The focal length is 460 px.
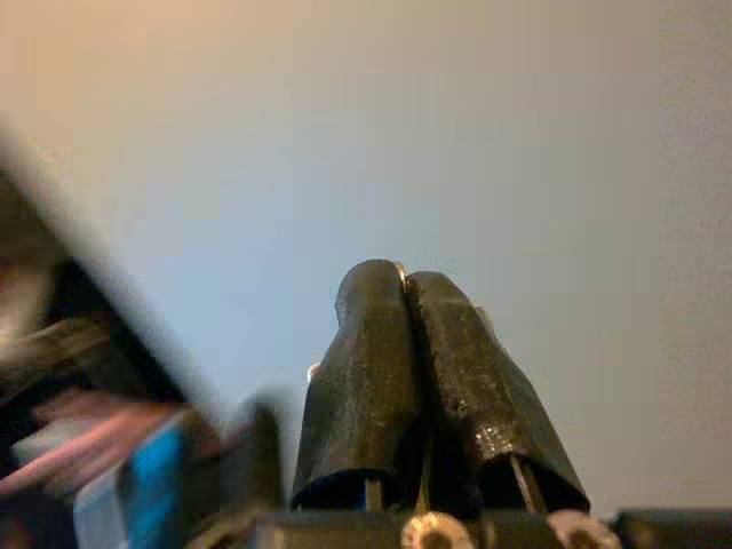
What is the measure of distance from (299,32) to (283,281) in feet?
0.808

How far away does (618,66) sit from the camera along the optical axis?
1.473 ft

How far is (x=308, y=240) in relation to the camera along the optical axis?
496 millimetres

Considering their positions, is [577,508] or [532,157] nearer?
[577,508]

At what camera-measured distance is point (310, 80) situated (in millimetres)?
472

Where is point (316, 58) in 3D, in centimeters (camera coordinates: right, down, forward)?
(-4.8, -20.7, 45.9)

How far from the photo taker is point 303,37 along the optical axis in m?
0.447

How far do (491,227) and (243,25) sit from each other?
316mm

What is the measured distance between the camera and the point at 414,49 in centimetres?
45.1

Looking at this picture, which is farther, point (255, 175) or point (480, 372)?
point (255, 175)

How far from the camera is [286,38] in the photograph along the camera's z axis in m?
0.448

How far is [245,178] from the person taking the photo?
1.642 feet

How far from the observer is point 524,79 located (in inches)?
18.61

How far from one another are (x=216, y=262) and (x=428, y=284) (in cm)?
45.3

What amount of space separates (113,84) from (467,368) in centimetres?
53.9

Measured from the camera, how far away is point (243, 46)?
1.497 ft

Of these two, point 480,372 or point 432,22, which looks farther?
point 432,22

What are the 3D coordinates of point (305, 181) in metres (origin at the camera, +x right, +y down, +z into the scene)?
(-0.063, -0.093, 0.499)

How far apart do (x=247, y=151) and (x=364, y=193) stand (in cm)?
13.3

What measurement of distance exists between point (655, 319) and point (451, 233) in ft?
0.746

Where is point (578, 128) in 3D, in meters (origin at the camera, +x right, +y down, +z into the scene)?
(0.227, -0.148, 0.493)
